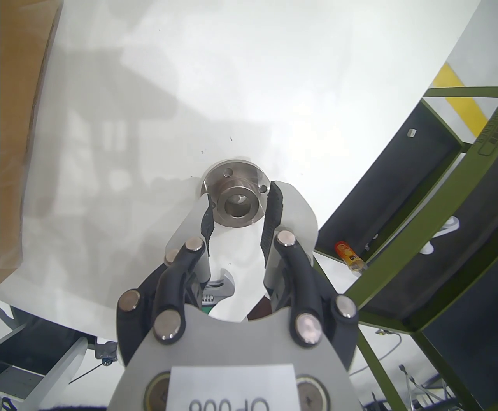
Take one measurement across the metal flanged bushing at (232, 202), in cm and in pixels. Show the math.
Real size: about 5.0 cm
Endpoints: (229, 226), (239, 160)
Size in pixels = sqrt((239 - 229)^2 + (226 - 160)^2) = 67 px
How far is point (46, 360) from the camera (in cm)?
48.1
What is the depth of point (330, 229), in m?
0.759
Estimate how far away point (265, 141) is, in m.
0.135
